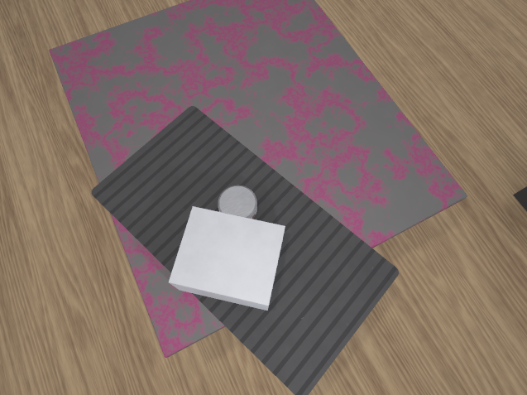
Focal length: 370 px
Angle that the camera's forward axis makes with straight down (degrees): 22°
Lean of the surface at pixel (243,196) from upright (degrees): 90°
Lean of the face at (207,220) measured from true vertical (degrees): 90°
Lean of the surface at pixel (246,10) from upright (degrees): 90°
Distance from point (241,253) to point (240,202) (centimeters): 14 cm
